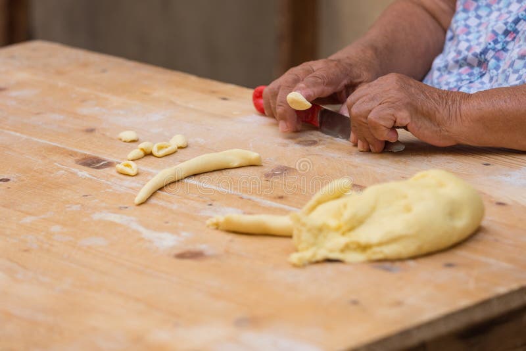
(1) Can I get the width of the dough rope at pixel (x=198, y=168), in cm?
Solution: Close to 1.7 cm.
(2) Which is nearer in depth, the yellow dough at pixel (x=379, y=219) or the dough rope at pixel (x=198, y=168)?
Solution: Going with the yellow dough.
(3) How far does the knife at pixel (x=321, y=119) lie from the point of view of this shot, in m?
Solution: Around 1.294 m.
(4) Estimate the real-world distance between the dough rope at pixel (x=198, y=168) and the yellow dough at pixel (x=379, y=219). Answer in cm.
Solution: It comes to 24.6 cm.
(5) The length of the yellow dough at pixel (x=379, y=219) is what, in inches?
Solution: It comes to about 9.9 in.
